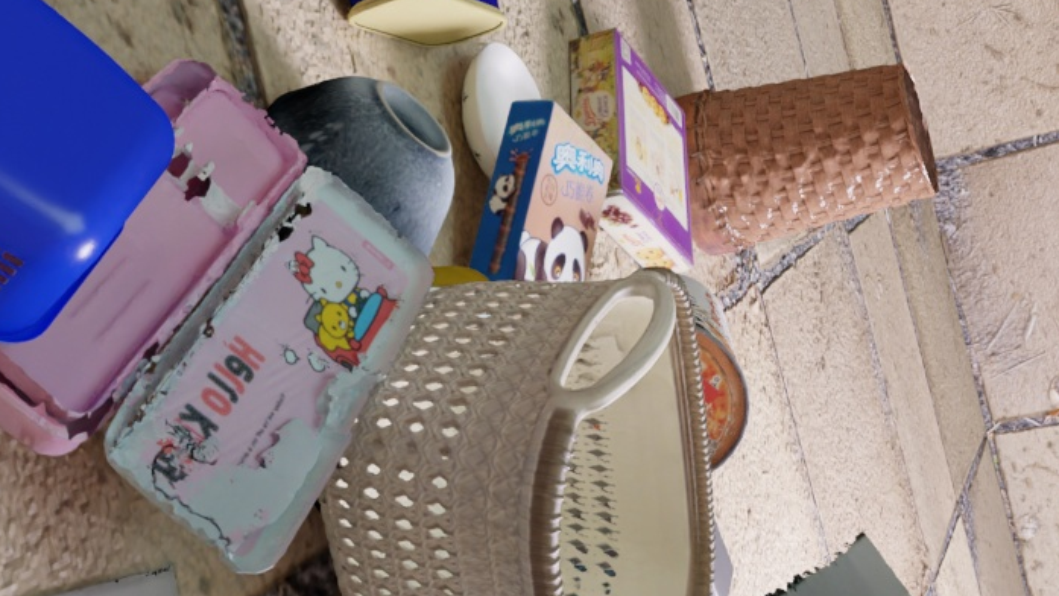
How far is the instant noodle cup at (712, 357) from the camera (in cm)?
94.6
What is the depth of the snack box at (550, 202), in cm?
84.8
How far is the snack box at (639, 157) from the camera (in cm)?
108.5
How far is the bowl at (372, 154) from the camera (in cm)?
67.5
